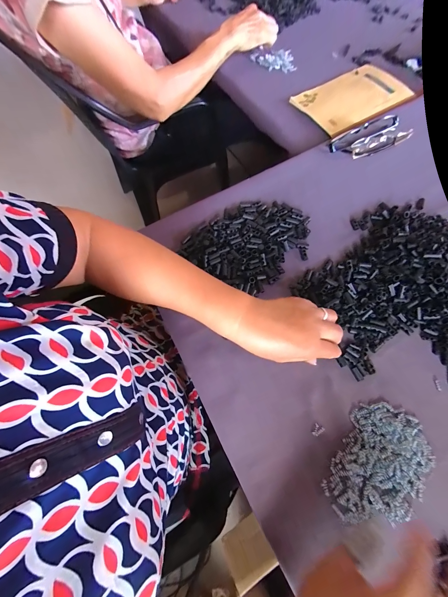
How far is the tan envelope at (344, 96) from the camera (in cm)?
51.3
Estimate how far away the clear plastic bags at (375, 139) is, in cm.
44.8
